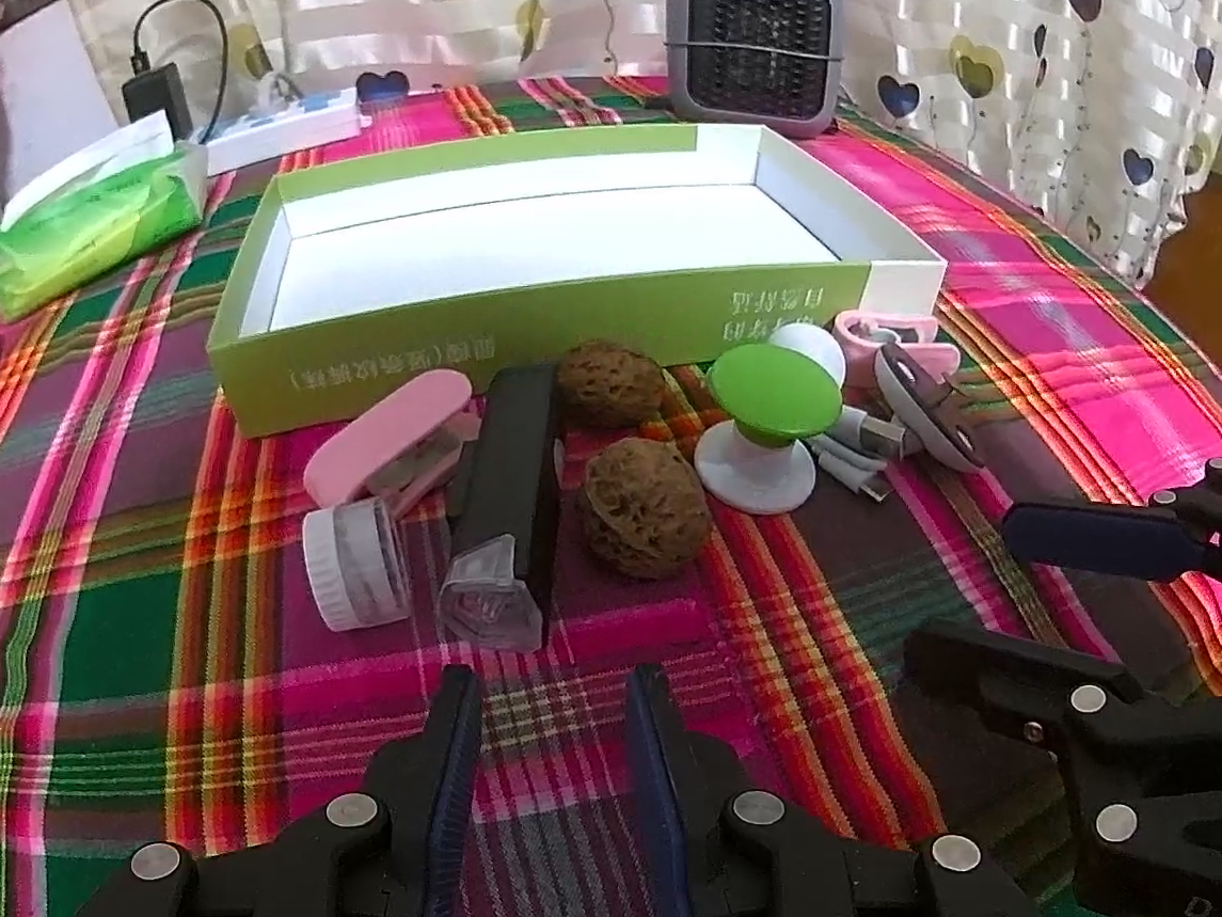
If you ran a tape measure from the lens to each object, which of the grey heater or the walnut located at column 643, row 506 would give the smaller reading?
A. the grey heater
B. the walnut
B. the walnut
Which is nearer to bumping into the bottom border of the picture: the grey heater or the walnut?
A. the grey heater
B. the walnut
B. the walnut
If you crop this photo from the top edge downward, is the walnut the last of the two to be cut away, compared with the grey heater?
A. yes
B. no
A. yes
